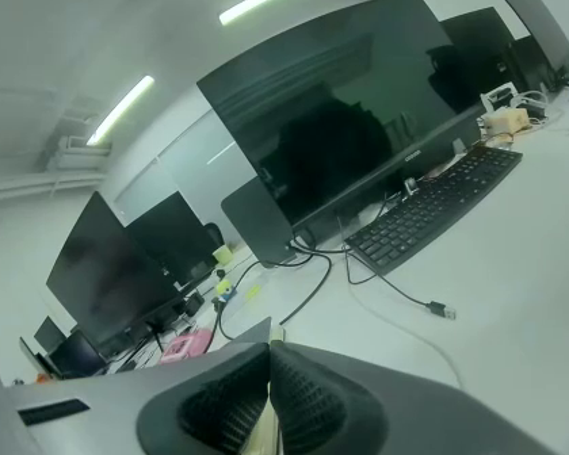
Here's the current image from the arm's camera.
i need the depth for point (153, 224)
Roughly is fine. 95 cm.
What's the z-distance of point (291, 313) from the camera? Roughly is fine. 36 cm.
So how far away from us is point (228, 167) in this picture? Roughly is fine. 304 cm.
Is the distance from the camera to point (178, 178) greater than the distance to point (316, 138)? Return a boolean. True
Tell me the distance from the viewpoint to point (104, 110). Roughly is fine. 250 cm.
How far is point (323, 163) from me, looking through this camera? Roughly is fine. 40 cm.
